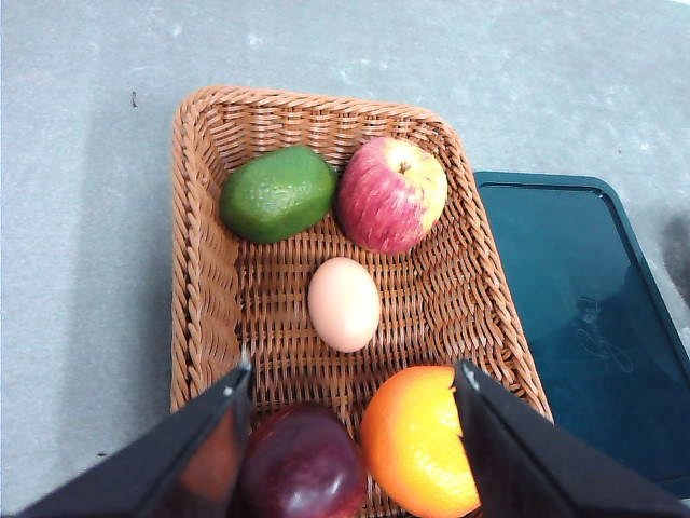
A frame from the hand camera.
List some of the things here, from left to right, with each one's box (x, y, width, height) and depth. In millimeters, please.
1. brown wicker basket: [171, 86, 379, 353], 334 mm
2. green avocado: [220, 146, 117, 97], 295 mm
3. dark purple fruit: [229, 404, 138, 114], 220 mm
4. brown egg: [308, 257, 73, 96], 293 mm
5. red apple: [336, 137, 111, 117], 300 mm
6. orange fruit: [361, 366, 119, 152], 243 mm
7. dark teal tray: [475, 172, 215, 325], 382 mm

